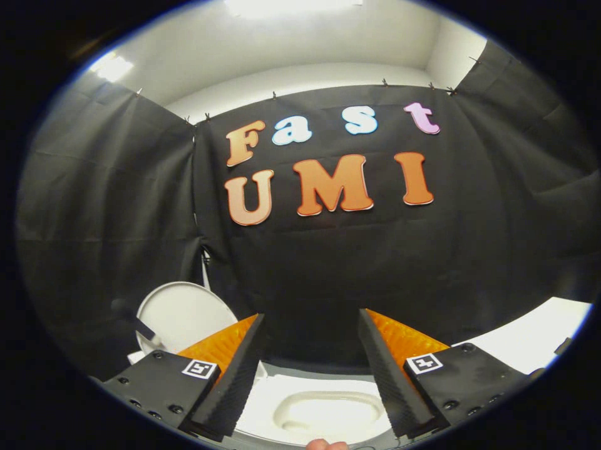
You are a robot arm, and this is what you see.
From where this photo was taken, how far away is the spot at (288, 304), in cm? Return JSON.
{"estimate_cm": 110.7}
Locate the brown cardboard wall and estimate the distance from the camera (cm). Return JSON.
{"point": null, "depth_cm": null}
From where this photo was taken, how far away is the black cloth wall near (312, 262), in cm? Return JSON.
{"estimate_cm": 105.9}
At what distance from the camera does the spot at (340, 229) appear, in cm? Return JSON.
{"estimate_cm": 101.7}
